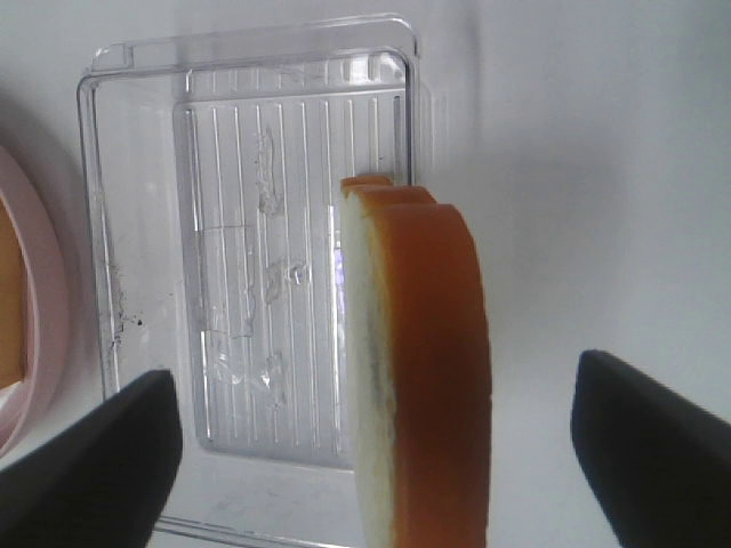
Range to the bread slice @ (416, 365)? Reply in plain English.
Answer: That's 4.3 inches.
Guess how far the surface at (251, 202) is from the lens. Reply in plain English.
Answer: Looks like 10.3 inches.
Find the distance between the surface at (72, 343) and the camera. Reply in plain English.
Answer: Maybe 11.9 inches.
camera to the surface at (645, 290) distance pls
Reply in plain English.
Answer: I'd estimate 8.5 inches.
Distance of the surface at (596, 195) relative to the bread slice @ (416, 365)? Reply in plain English.
Answer: Close to 5.5 inches.
